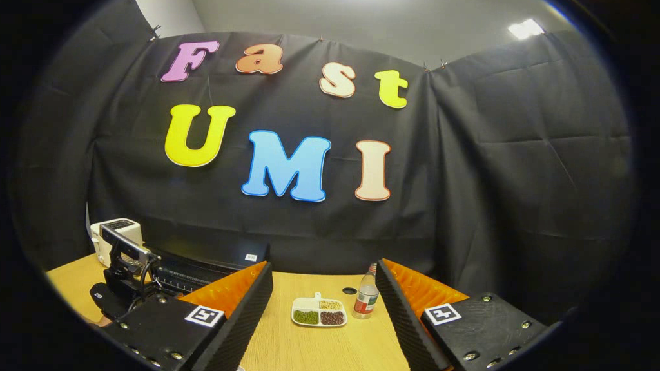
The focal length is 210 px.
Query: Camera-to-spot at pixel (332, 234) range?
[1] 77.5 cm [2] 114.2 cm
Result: 1
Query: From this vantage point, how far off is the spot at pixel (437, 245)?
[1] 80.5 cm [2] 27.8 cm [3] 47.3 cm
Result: 1
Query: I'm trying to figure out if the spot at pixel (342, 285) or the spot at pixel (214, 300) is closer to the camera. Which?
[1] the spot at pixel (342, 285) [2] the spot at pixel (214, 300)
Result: 2
